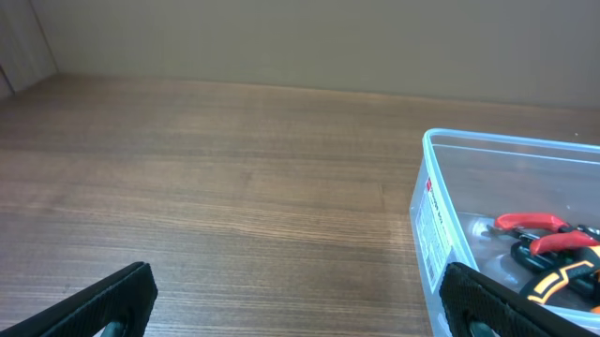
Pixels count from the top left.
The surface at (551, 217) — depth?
0.300 m.
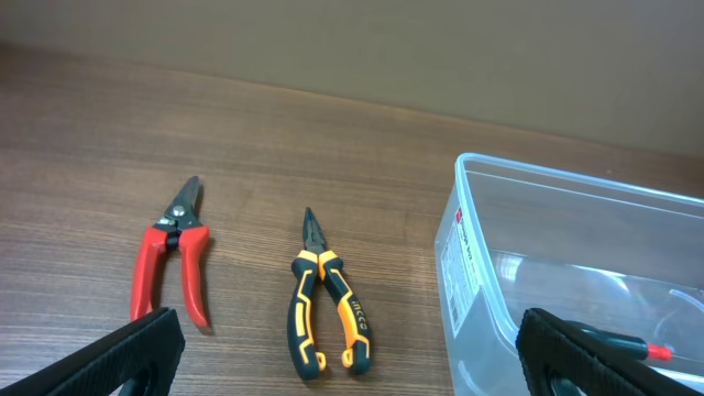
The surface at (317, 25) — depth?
0.534 m.
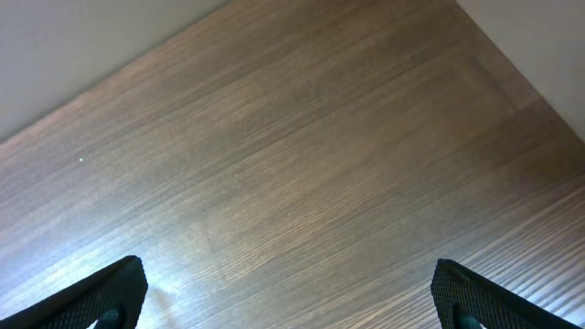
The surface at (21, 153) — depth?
0.479 m.
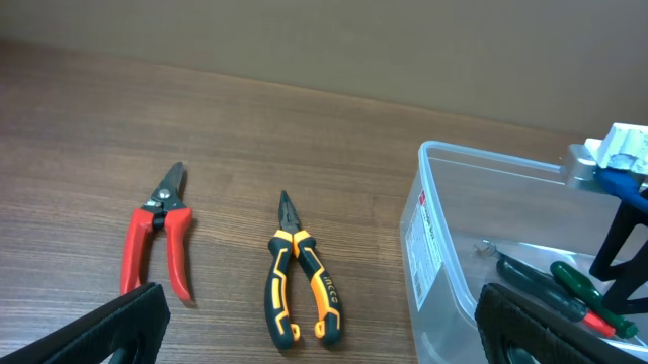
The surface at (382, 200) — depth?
0.386 m.
